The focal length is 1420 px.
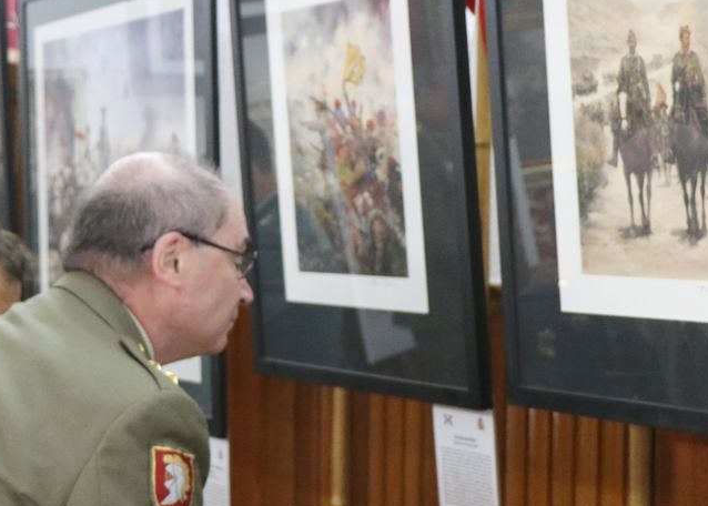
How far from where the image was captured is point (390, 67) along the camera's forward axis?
94.3 inches

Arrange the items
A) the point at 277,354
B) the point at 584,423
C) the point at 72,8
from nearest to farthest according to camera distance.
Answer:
1. the point at 584,423
2. the point at 277,354
3. the point at 72,8

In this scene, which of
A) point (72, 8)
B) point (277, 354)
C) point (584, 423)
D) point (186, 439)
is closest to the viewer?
point (186, 439)

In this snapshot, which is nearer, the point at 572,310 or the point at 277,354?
the point at 572,310

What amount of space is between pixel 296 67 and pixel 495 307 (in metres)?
0.57

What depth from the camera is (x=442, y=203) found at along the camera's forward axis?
2.34 metres

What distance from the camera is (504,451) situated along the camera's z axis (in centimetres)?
245

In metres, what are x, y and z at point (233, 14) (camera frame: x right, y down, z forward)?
(-0.23, -0.45, 2.73)

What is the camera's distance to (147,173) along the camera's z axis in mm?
2067

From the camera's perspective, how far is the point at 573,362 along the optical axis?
6.86ft

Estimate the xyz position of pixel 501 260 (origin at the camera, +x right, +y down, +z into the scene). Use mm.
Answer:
(223, 11, 2186)

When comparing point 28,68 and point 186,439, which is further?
point 28,68

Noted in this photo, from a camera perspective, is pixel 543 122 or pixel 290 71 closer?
pixel 543 122

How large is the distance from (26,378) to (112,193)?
0.35 m

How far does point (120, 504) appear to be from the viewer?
5.62 feet

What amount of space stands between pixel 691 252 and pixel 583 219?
20cm

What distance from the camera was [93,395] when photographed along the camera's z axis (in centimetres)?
177

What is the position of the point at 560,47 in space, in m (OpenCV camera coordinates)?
(0.29, -0.29, 2.05)

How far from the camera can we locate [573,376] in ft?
6.87

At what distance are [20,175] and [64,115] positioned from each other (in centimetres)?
47

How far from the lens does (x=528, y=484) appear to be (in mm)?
2383

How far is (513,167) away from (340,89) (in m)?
0.47

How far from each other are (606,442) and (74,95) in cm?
168
